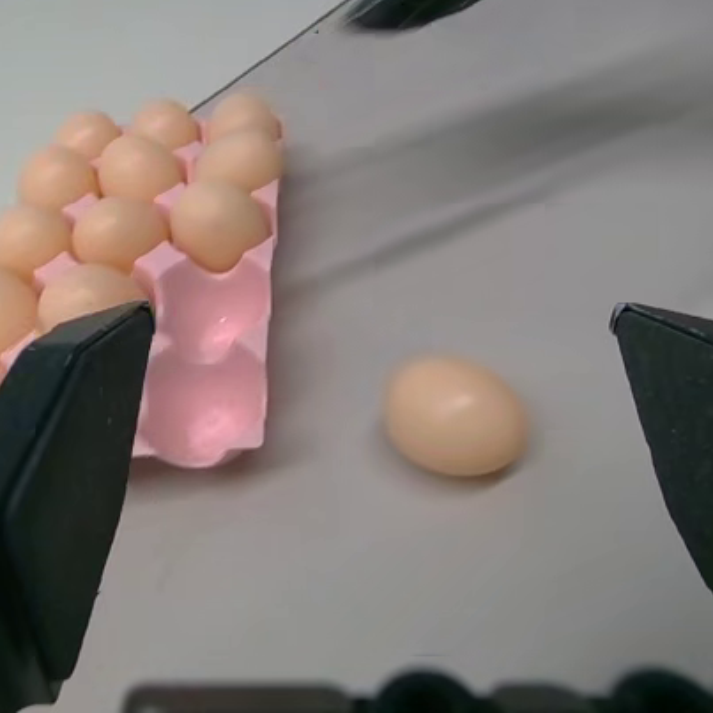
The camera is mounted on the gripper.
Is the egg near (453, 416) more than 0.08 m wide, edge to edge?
no
